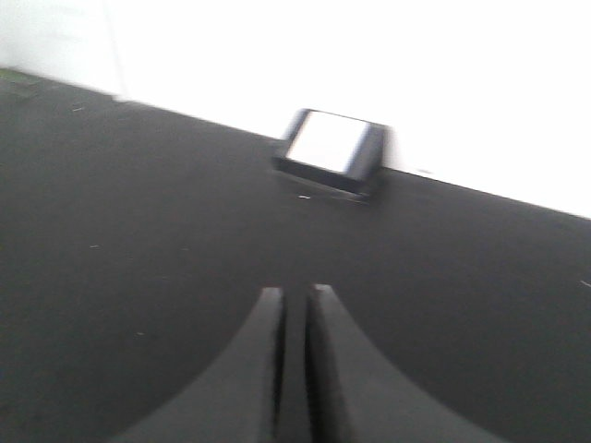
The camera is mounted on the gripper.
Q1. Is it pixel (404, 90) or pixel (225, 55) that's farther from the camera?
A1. pixel (225, 55)

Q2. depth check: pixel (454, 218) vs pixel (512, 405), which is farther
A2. pixel (454, 218)

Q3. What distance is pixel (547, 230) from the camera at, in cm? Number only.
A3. 56.4

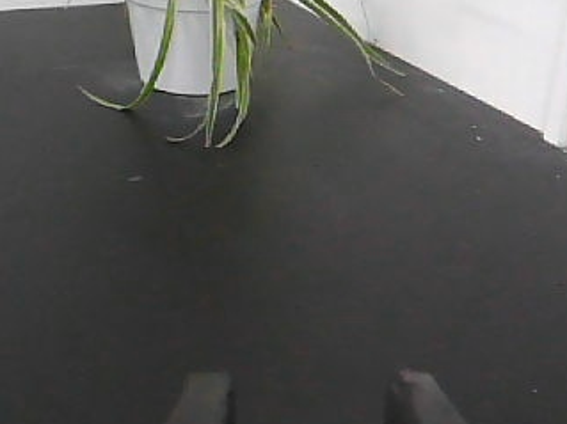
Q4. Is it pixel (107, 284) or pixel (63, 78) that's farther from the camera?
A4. pixel (63, 78)

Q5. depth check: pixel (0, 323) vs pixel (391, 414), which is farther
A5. pixel (0, 323)

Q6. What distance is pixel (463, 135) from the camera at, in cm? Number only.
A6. 102.3

